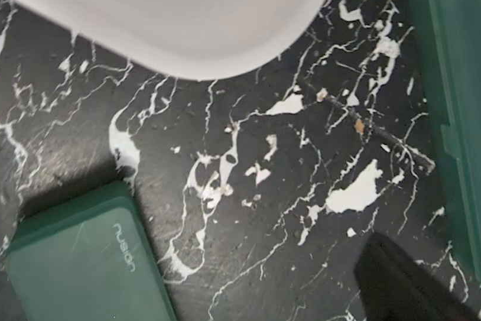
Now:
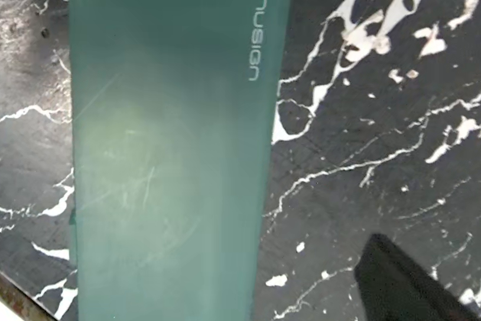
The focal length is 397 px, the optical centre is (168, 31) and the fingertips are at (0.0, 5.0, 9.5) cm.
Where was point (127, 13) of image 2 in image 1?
[44, 268]
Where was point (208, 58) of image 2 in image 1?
[101, 272]
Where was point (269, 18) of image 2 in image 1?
[126, 233]
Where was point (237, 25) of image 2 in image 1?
[110, 246]
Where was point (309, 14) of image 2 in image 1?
[168, 196]
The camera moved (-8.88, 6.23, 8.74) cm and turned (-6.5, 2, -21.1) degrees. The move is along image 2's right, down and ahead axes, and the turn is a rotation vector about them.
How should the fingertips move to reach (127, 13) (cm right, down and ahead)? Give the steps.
Same point in image 1: (44, 268)
Lens distortion: small
Corrected for the turn = (44, 268) rotated by (6.5, -2, 21.1) degrees = (-31, 155)
Parallax in x = -31 - 127 = -158 px
Pixels from centre = -31 - 168 = -199 px
Depth = (focal length * move right - pixels from centre * move ahead) / parallax = (397 * (-8.88) - (-199) * 8.74) / (-158) = (-3525.36 - (-1739.26)) / (-158) = -1786.1 / (-158) = 11.3 cm
Right of the camera = (x - centre x) * depth / focal length = (127 - 168) * 11.3 / 397 = -1.2 cm
Down from the camera = (y - centre y) * depth / focal length = (13 - 31) * 11.3 / 397 = -0.5 cm
From the fingertips = (right, down, depth) - fingertips = (-1.2, -0.5, 11.3) - (0.0, 5.0, 9.5) = (-1.2, -5.5, 1.8) cm
Between the fingers? no
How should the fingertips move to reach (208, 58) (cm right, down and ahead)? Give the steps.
Same point in image 1: (101, 272)
Lens distortion: small
Corrected for the turn = (101, 272) rotated by (6.5, -2, 21.1) degrees = (20, 177)
Parallax in x = 20 - 208 = -188 px
Pixels from centre = 20 - 168 = -148 px
Depth = (focal length * move right - pixels from centre * move ahead) / parallax = (397 * (-8.88) - (-148) * 8.74) / (-188) = (-3525.36 - (-1293.52)) / (-188) = -2231.84 / (-188) = 11.9 cm
Right of the camera = (x - centre x) * depth / focal length = (208 - 168) * 11.9 / 397 = 1.2 cm
Down from the camera = (y - centre y) * depth / focal length = (58 - 31) * 11.9 / 397 = 0.8 cm
From the fingertips = (right, down, depth) - fingertips = (1.2, 0.8, 11.9) - (0.0, 5.0, 9.5) = (1.2, -4.2, 2.4) cm
Between the fingers? no
